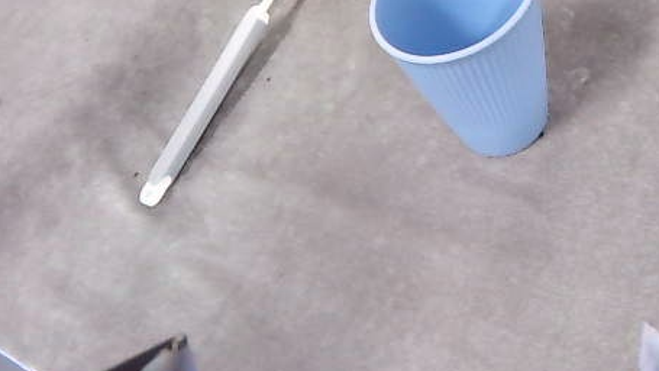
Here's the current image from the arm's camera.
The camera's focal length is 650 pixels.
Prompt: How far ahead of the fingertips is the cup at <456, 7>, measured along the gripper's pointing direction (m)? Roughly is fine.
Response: 0.27m

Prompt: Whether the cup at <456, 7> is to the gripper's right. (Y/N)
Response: Y

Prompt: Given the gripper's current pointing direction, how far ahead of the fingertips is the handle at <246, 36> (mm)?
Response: 396mm

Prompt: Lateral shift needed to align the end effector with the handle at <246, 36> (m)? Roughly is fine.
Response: 0.13m left

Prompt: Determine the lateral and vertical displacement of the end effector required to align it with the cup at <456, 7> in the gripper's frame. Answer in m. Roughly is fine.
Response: 0.02m right and 0.05m up

